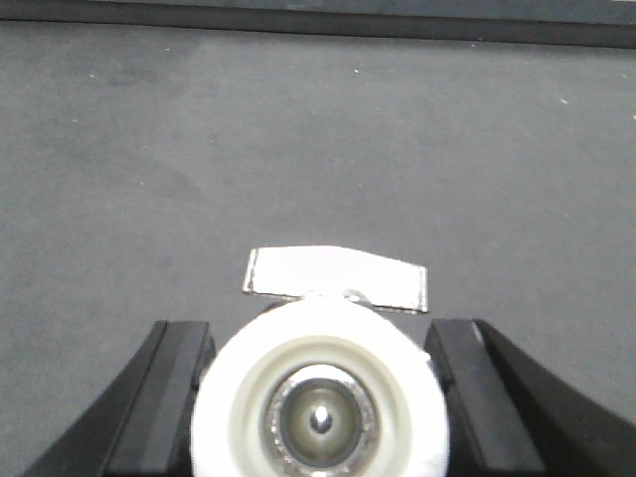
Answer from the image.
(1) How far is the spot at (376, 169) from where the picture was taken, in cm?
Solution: around 61.7 centimetres
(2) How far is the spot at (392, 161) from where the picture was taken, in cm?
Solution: around 62.6 centimetres
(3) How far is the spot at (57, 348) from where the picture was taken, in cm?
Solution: around 45.4 centimetres
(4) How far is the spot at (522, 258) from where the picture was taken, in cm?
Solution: around 54.0 centimetres
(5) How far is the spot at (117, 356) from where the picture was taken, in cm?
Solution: around 44.8 centimetres
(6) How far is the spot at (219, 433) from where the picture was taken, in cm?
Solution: around 8.5 centimetres
